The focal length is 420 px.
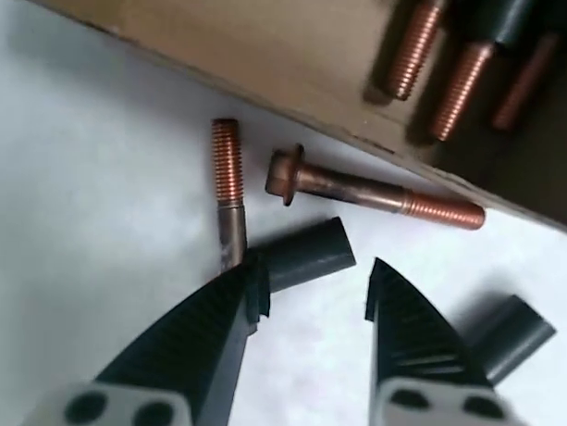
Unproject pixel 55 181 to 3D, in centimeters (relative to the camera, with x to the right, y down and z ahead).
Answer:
(-8.4, -1.2, 15.6)

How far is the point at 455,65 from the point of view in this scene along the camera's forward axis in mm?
132

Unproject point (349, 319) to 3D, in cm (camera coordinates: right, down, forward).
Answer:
(2.5, 4.1, 15.9)

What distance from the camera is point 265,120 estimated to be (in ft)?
0.482

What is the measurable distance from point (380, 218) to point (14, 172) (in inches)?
5.34

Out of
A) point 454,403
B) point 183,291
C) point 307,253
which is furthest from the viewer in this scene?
point 183,291

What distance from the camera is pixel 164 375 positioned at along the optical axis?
0.086 m

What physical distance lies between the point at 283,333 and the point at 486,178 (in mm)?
94

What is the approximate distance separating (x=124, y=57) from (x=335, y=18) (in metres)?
0.074

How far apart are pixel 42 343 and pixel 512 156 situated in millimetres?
187

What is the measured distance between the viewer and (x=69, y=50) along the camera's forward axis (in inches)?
5.85

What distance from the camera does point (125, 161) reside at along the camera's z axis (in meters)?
0.154

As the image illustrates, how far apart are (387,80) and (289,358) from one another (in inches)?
4.29

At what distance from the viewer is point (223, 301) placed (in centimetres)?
11.3

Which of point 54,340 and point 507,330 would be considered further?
point 54,340

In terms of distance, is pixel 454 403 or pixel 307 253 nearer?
pixel 454 403

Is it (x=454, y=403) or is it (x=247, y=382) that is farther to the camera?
(x=247, y=382)

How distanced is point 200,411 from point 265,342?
0.289 feet

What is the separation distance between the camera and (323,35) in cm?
13.9

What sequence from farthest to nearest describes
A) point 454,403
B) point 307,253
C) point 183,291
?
point 183,291
point 307,253
point 454,403

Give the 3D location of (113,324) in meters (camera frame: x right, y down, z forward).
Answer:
(-0.066, 0.044, 0.166)

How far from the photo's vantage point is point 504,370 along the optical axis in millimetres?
142

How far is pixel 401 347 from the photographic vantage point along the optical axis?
0.093 m
